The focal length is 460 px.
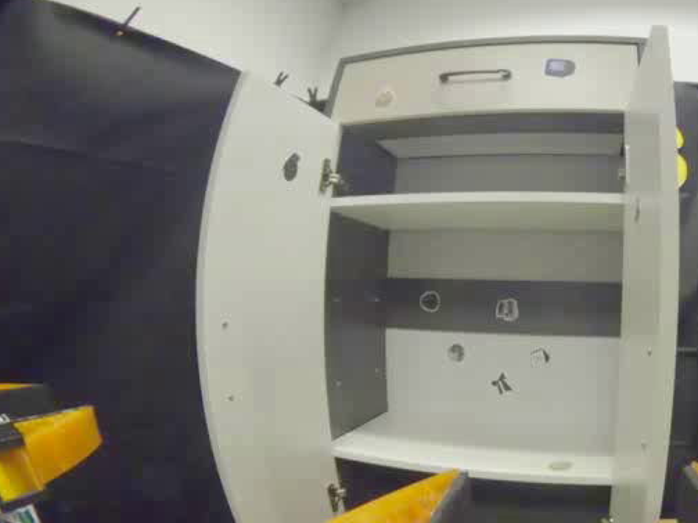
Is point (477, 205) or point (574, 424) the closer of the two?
point (477, 205)

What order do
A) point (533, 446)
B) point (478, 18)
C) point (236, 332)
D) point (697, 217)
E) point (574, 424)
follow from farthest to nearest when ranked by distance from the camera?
1. point (478, 18)
2. point (697, 217)
3. point (574, 424)
4. point (533, 446)
5. point (236, 332)

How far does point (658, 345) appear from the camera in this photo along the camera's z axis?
0.27 metres

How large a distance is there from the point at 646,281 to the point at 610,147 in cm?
48.6

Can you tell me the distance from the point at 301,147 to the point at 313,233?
14.9cm

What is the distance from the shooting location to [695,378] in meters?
0.80

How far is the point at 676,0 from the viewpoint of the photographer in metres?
1.05

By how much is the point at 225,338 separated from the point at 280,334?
115 millimetres

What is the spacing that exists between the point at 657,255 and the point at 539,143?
0.51 meters

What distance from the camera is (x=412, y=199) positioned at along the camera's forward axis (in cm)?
65.7

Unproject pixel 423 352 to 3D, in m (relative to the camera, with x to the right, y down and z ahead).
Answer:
(0.154, 0.219, 0.922)

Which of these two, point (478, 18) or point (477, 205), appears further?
point (478, 18)

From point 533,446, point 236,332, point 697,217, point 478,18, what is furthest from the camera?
point 478,18

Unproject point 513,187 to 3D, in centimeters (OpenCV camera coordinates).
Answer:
(32.0, -17.3, 83.4)

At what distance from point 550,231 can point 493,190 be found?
153 mm

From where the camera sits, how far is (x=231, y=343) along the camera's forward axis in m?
0.53

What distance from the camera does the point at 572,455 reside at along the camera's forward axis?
574 millimetres

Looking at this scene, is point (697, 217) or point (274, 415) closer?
point (274, 415)

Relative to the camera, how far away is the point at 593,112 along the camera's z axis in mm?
544

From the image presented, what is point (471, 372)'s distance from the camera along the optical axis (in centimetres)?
86.6

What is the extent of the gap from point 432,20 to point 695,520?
2.00 metres

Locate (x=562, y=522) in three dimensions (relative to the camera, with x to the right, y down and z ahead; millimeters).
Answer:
(340, 558, 618)

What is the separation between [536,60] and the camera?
586 millimetres
